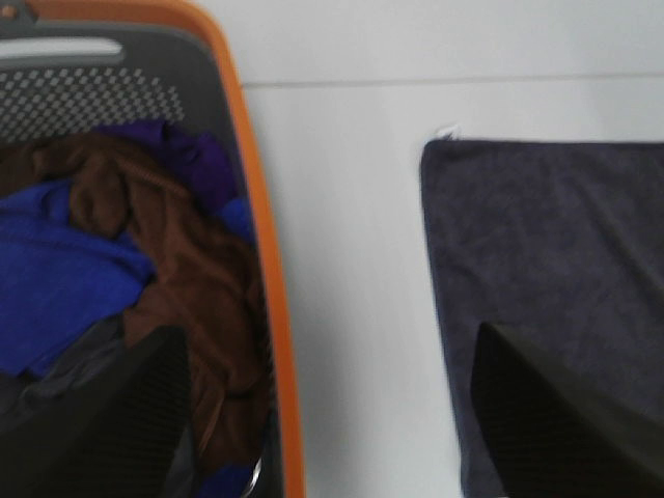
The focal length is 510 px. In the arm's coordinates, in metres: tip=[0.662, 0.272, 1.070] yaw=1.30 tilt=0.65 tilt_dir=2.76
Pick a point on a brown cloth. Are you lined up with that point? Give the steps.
Brown cloth: pixel (205, 289)
Where the gripper would land if lowered straight down: (298, 369)
Gap right in the image ≈ -0.065 m
Gap up in the image ≈ 0.057 m
Image right, in the arm's axes = (cos(yaw), sin(yaw)) = (cos(1.30), sin(1.30)) = (0.267, 0.964)
Image up, in the arm's axes = (-sin(yaw), cos(yaw)) = (-0.964, 0.267)
Move = gap right × image right + gap up × image up = -0.065 × (0.267, 0.964) + 0.057 × (-0.964, 0.267) = (-0.072, -0.047) m
New position = tip + move = (0.662, 0.272) + (-0.072, -0.047) = (0.590, 0.225) m
Distance to move = √((-0.072)² + (-0.047)²) = 0.086 m
Lined up (within 0.02 m)? 0.086 ≥ 0.02, so no
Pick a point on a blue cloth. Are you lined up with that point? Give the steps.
Blue cloth: pixel (67, 279)
Where the gripper would land if lowered straight down: (298, 369)
Gap right in the image ≈ -0.166 m
Gap up in the image ≈ 0.065 m
Image right, in the arm's axes = (cos(yaw), sin(yaw)) = (cos(1.30), sin(1.30)) = (0.267, 0.964)
Image up, in the arm's axes = (-sin(yaw), cos(yaw)) = (-0.964, 0.267)
Move = gap right × image right + gap up × image up = -0.166 × (0.267, 0.964) + 0.065 × (-0.964, 0.267) = (-0.107, -0.143) m
New position = tip + move = (0.662, 0.272) + (-0.107, -0.143) = (0.555, 0.129) m
Distance to move = √((-0.107)² + (-0.143)²) = 0.179 m
Lined up (within 0.02 m)? 0.179 ≥ 0.02, so no
